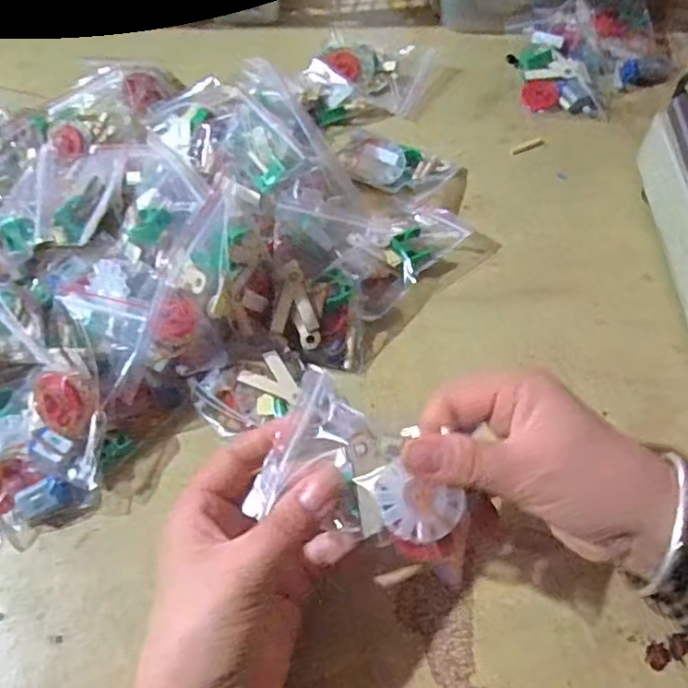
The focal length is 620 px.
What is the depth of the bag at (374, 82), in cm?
56.5
